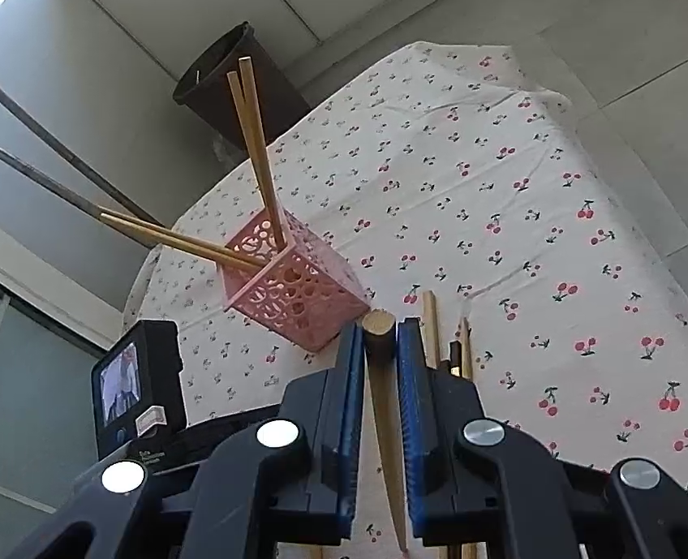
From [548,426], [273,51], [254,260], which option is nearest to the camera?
[548,426]

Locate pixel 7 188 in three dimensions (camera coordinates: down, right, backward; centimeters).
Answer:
(-13.6, -59.1, -71.9)

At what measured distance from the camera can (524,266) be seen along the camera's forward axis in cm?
34.1

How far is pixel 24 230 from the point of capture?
728 millimetres

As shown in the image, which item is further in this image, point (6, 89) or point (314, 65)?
point (314, 65)

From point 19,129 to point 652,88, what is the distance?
1116 mm

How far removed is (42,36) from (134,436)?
3.480ft

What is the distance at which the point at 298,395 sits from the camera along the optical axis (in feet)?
0.334

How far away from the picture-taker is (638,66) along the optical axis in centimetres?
66.1

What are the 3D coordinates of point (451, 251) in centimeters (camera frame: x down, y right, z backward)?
(-2.2, 8.5, -39.1)

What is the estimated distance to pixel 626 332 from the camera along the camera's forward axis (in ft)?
0.878

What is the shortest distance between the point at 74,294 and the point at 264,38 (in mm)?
889

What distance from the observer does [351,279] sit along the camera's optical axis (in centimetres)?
42.8

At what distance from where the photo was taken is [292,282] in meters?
0.373

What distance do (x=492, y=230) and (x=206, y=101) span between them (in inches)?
35.17

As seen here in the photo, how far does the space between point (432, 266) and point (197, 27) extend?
1119mm

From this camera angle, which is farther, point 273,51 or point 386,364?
point 273,51

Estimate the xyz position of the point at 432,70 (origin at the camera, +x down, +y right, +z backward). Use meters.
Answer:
(-0.233, 0.099, -0.520)

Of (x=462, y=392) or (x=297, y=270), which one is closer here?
(x=462, y=392)

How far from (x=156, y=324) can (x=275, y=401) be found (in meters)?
0.149

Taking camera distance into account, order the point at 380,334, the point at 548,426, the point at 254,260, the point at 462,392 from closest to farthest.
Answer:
the point at 462,392
the point at 380,334
the point at 548,426
the point at 254,260

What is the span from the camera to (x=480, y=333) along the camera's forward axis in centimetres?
33.8

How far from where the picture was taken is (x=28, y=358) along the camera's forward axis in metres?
0.571
